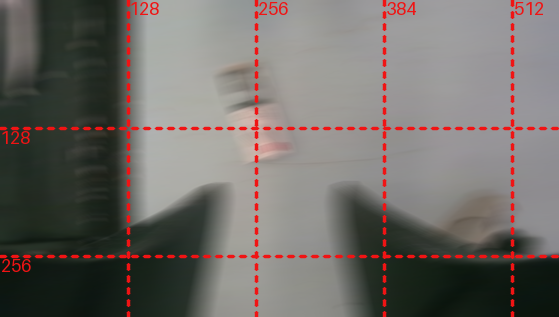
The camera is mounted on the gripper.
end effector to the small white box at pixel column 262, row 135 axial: 12 cm
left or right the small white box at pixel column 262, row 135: left
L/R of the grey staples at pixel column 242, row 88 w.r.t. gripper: left
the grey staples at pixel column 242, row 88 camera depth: 30 cm
